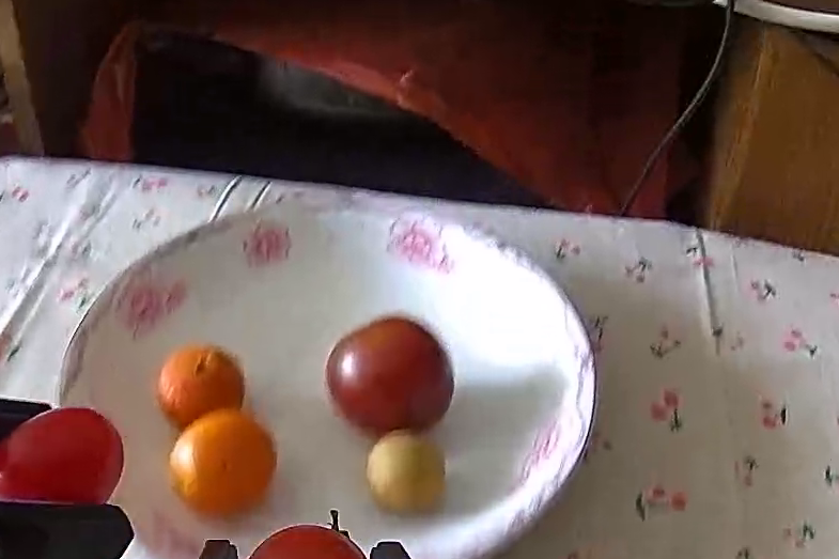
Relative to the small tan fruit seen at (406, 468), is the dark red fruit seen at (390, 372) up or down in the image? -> Up.
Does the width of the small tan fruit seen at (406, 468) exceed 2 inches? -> No.
